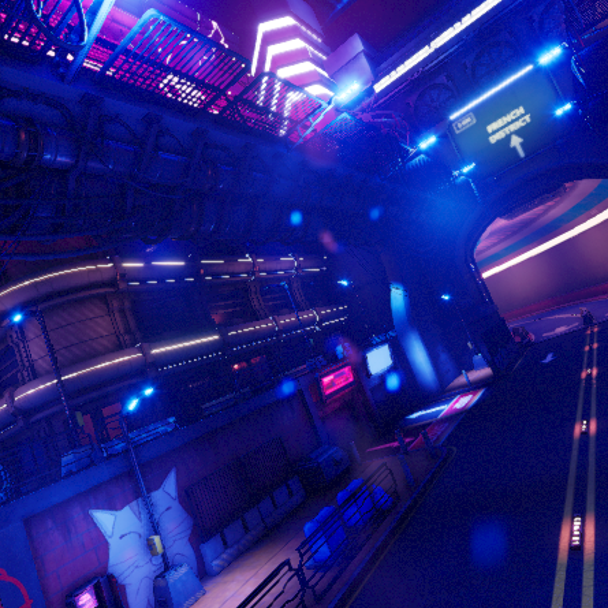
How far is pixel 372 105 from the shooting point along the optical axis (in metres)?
37.2

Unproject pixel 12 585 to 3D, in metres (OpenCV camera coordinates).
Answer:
(-6.79, 6.60, 11.14)

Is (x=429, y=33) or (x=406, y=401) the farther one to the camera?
(x=429, y=33)

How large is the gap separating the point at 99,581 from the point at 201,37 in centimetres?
1368

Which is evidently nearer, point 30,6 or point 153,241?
point 30,6

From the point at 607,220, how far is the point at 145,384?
4525 centimetres

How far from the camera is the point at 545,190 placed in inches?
1349

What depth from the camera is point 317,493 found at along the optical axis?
18.5 m

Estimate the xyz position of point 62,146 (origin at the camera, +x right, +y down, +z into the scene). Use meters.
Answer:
(-5.24, -3.46, 9.88)

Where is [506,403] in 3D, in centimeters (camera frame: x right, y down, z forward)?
(983, 479, 2062)

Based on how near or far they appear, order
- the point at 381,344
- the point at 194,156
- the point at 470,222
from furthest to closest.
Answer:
1. the point at 470,222
2. the point at 381,344
3. the point at 194,156

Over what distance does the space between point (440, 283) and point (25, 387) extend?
2786 cm

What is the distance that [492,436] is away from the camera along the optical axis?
55.2ft

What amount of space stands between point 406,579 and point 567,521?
3785 millimetres

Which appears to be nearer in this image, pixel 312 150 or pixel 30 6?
pixel 30 6

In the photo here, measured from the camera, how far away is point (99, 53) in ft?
85.5

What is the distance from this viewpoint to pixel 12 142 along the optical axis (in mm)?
9149

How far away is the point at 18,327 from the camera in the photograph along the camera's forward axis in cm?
2180

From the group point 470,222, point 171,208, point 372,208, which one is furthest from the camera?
point 470,222

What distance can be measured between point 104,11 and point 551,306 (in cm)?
6307

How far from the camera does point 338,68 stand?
39.5m

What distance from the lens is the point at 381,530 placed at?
40.8ft

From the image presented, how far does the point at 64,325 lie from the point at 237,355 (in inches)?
383
